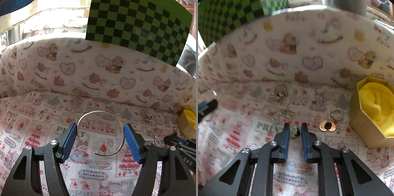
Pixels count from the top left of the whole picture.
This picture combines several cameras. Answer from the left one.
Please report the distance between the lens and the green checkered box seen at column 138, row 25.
9.3 cm

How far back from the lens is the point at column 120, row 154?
13.2 cm

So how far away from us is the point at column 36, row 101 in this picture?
19.2 cm

